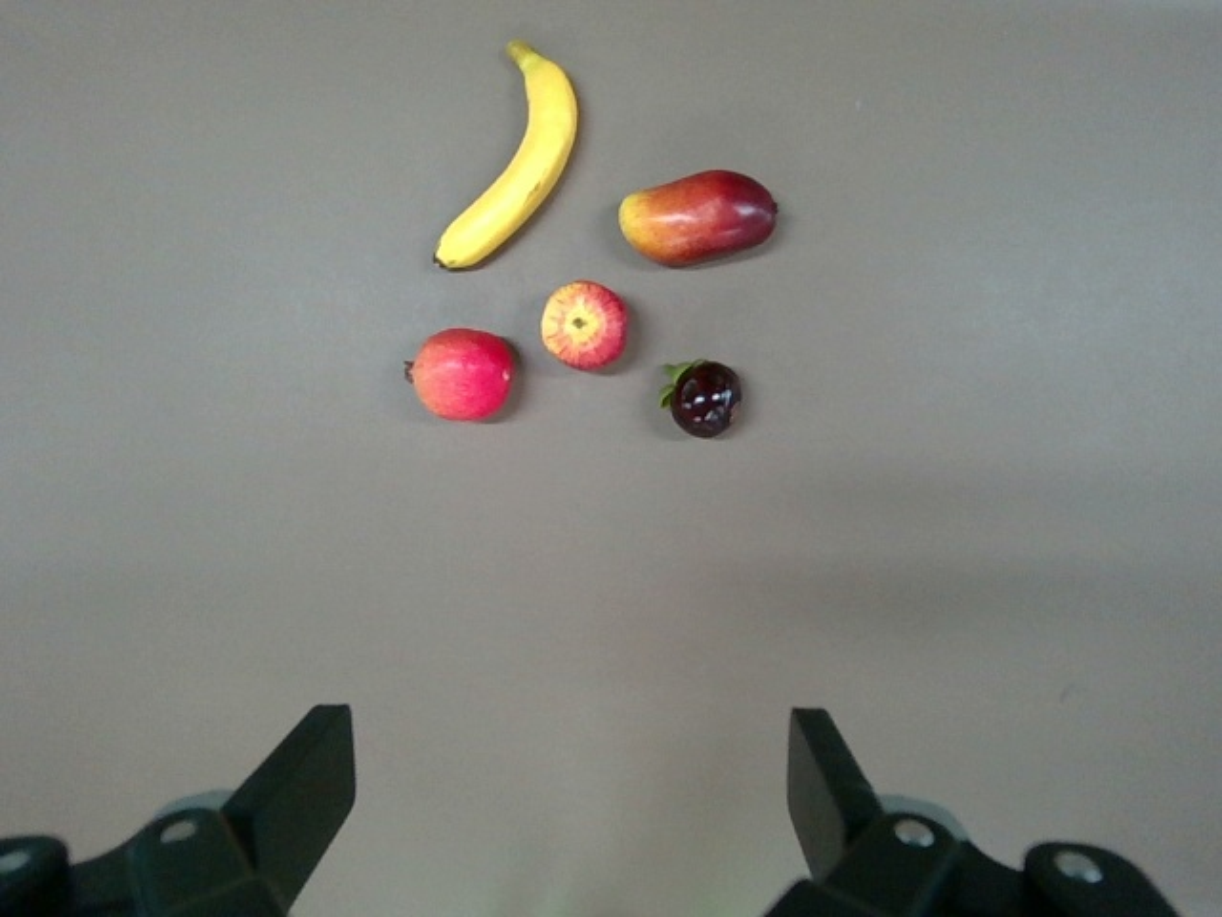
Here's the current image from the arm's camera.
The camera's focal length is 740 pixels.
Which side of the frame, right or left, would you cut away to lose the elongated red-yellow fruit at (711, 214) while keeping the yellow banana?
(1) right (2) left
1
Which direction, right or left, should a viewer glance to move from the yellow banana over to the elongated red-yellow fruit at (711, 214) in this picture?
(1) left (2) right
2
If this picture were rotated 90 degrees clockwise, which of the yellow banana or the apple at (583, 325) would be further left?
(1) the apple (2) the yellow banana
1
